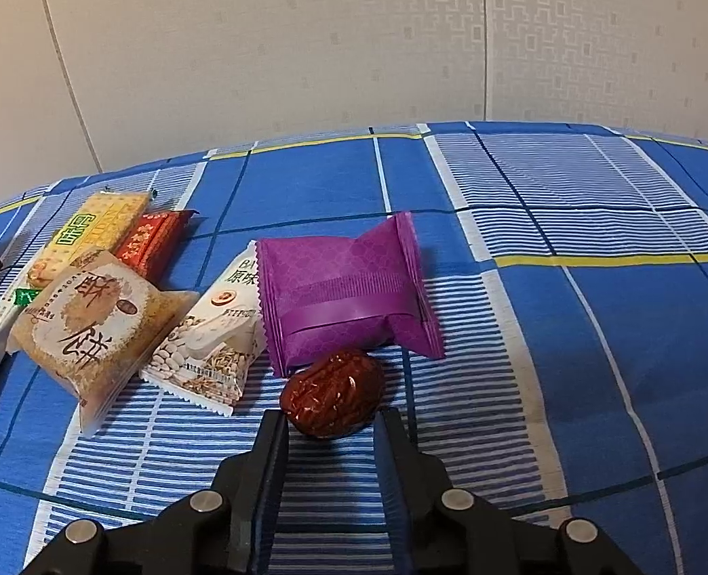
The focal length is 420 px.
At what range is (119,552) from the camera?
2.20 inches

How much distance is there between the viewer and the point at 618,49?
0.29 metres

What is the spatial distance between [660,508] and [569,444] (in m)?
0.04

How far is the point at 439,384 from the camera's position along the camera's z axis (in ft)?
0.44

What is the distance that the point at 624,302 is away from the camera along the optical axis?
153 millimetres

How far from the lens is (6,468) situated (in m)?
0.11

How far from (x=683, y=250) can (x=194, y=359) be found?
245 mm

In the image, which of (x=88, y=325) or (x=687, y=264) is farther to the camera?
(x=687, y=264)

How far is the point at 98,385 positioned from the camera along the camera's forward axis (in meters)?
0.13

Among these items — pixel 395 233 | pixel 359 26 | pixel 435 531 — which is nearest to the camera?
pixel 435 531

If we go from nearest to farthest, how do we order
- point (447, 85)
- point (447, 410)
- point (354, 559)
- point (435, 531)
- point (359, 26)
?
point (435, 531) < point (354, 559) < point (447, 410) < point (359, 26) < point (447, 85)

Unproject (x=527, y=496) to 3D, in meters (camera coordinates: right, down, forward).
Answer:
(0.050, 0.058, 0.101)

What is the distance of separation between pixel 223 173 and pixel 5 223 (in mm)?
233

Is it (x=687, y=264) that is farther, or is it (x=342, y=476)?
(x=687, y=264)

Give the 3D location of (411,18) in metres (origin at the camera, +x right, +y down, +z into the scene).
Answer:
(0.050, -0.224, 0.294)

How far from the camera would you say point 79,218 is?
0.21 meters

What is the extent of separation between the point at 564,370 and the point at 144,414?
0.499 feet

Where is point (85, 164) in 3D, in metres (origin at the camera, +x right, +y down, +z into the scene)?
(-0.276, -0.133, 0.355)

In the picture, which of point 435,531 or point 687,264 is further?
point 687,264

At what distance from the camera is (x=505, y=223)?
7.87 inches

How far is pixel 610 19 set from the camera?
277mm

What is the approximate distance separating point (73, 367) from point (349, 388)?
0.10 metres

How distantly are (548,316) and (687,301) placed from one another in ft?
0.26
